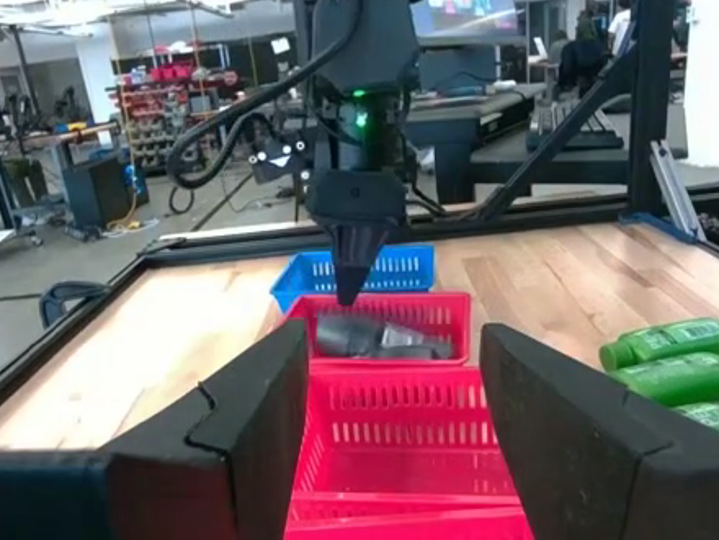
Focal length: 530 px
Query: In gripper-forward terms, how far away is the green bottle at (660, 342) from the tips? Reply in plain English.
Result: 0.26m in the pointing direction.
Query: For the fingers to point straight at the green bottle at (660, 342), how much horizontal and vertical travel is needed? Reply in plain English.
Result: It needs 0.23m to the right and 0.15m down.
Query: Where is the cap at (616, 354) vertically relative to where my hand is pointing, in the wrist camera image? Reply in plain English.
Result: 0.16m down.
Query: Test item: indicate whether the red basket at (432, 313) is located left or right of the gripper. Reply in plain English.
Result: Right.
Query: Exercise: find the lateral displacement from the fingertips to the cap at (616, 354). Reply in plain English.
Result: 0.20m to the right.
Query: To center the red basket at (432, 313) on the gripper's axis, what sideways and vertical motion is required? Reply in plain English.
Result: Move 0.06m to the right and 0.16m down.
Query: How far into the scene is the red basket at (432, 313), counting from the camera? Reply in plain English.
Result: Looks like 0.47m.
